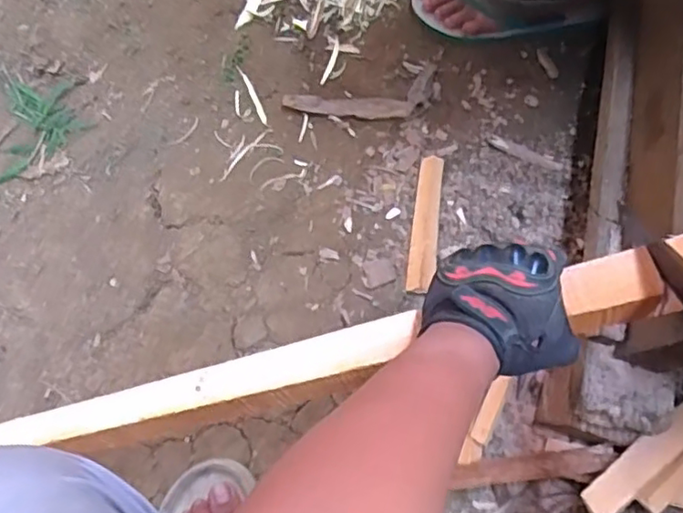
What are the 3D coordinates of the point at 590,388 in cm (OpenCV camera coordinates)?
(24.4, 12.9, 61.5)

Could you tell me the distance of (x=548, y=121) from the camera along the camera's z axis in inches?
33.08

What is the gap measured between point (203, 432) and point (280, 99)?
44.5 cm

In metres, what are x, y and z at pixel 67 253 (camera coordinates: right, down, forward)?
(-0.344, -0.004, 0.825)

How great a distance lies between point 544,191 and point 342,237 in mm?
266

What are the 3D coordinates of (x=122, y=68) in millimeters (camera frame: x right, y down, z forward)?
(-309, -267, 926)

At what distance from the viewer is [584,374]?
61.9 centimetres

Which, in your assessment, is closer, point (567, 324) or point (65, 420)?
point (567, 324)

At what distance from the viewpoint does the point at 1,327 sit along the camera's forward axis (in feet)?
2.602

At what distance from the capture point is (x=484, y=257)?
0.484 meters

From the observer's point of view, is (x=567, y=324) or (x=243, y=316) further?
(x=243, y=316)

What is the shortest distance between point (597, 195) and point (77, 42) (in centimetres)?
73.9

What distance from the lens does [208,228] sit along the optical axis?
0.823m

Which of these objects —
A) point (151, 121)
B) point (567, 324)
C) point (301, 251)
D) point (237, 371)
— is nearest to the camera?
point (567, 324)

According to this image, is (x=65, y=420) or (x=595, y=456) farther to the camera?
(x=595, y=456)

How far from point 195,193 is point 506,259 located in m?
0.488

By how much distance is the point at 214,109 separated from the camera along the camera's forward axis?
0.886 meters

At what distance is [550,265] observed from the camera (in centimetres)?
47.4

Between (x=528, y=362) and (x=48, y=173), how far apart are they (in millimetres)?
699

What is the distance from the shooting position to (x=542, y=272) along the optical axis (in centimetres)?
46.9

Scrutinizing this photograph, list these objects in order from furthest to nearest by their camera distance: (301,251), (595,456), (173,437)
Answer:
1. (301,251)
2. (173,437)
3. (595,456)

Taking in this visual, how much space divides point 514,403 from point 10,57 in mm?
815

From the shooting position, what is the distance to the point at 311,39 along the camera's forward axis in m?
0.898
